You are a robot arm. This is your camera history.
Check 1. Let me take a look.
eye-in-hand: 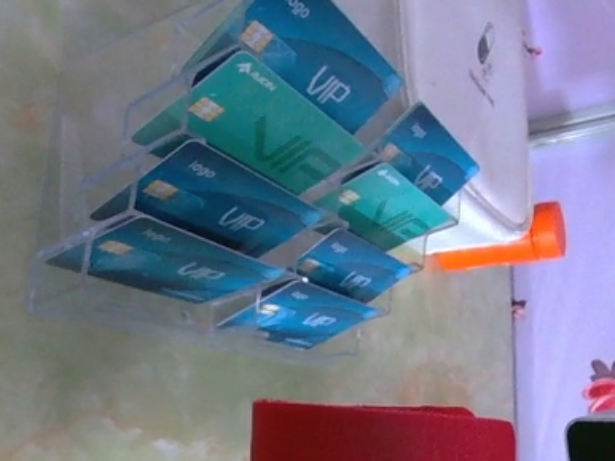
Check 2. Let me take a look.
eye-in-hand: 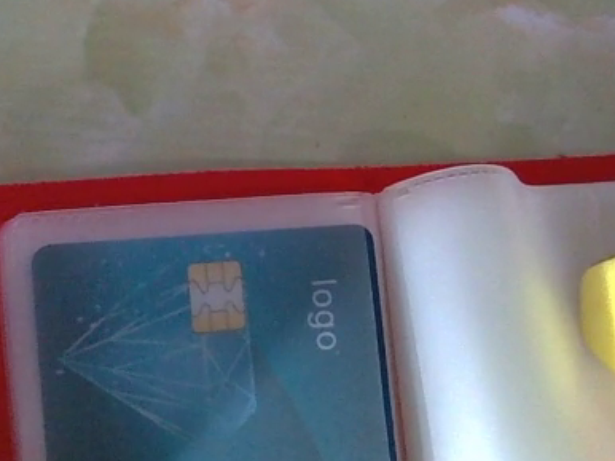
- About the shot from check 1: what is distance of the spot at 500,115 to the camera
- 49.1 centimetres
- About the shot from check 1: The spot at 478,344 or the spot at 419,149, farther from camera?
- The spot at 478,344
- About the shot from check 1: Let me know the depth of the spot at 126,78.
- 29.3 centimetres
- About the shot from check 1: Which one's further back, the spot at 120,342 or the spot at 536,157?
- The spot at 536,157
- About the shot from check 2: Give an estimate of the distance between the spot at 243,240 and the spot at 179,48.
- 3.9 centimetres
